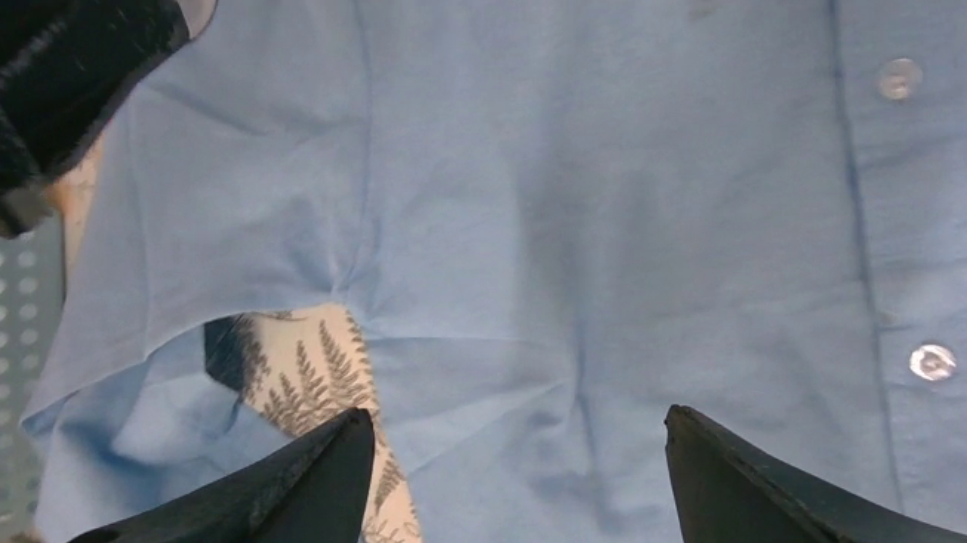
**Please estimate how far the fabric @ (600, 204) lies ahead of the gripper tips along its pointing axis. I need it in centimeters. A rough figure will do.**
Close to 11 cm.

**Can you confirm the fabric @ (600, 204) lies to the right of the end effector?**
Yes.

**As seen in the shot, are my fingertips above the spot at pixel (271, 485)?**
Yes.

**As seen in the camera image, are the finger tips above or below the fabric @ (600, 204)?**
The finger tips appear below the fabric @ (600, 204) in the camera image.

